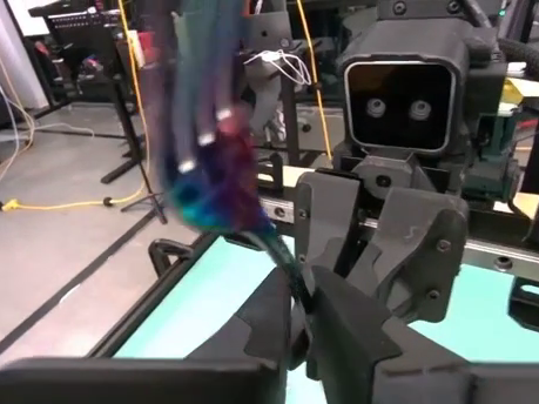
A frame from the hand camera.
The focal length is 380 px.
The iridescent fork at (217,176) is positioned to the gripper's left.
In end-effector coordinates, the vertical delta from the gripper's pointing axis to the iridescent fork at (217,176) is 4.0 centimetres up.
